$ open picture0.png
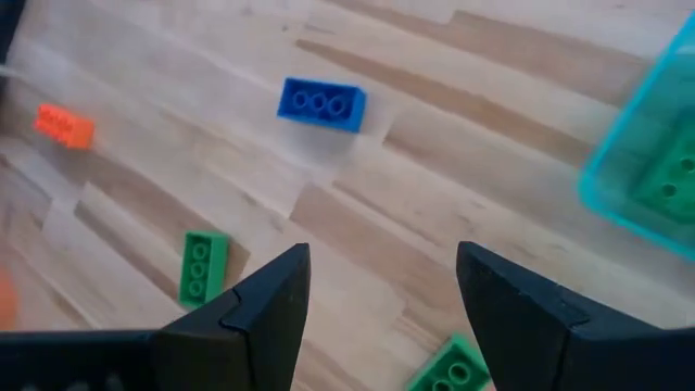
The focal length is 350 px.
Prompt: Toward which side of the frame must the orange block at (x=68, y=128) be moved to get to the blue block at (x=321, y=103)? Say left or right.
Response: Right.

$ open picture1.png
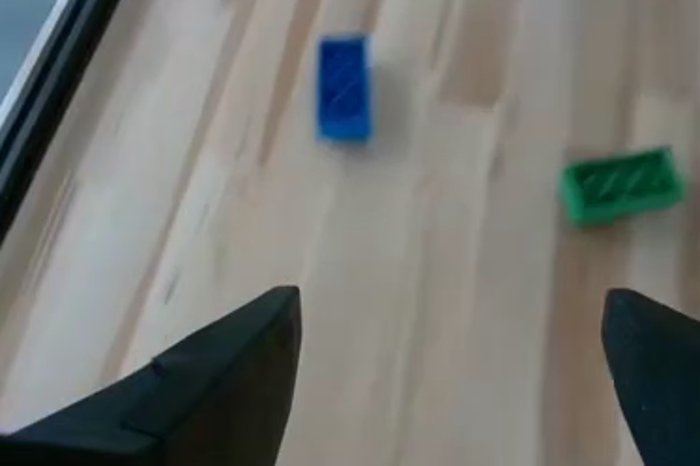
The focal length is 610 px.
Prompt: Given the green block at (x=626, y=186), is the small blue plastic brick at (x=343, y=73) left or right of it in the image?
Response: Left.

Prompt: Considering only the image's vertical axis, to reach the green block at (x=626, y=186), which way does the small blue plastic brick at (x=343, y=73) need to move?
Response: Down.

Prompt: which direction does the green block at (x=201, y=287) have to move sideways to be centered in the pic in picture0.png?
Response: Right.

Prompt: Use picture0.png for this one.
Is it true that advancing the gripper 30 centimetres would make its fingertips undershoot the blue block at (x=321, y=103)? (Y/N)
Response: N.

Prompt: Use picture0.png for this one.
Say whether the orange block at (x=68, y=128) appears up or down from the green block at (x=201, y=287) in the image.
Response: Up.

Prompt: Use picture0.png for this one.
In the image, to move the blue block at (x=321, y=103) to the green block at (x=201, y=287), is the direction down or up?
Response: Down.

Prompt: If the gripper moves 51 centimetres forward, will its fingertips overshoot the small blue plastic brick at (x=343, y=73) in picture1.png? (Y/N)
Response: Y.

